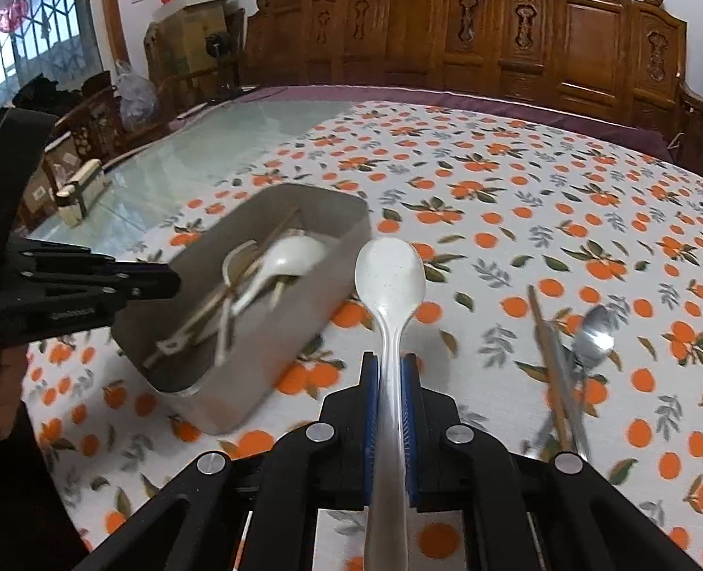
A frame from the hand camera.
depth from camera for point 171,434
Roughly 8.1 inches.
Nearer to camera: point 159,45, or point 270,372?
Point 270,372.
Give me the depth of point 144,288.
7.5 inches or so.
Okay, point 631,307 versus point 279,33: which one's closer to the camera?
Point 631,307.
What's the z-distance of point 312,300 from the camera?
I'd estimate 9.3 inches.
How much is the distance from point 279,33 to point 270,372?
roughly 74.7 inches
